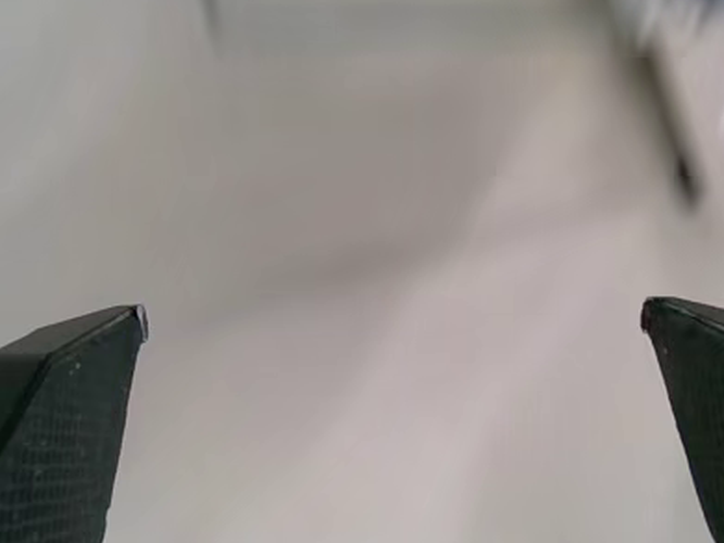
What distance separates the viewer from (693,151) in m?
0.21

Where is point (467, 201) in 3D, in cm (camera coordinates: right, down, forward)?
(2.9, -2.0, 20.4)

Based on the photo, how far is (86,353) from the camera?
8.2 centimetres

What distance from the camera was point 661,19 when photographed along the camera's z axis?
212 mm

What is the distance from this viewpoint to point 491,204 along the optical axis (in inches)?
8.21

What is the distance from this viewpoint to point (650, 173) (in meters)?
0.25

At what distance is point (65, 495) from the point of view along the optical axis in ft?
0.24

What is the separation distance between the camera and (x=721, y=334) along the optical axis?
0.08m

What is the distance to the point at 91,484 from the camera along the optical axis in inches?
3.22

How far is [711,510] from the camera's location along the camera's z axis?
84mm

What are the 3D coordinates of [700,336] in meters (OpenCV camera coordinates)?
(0.040, 0.008, 0.086)
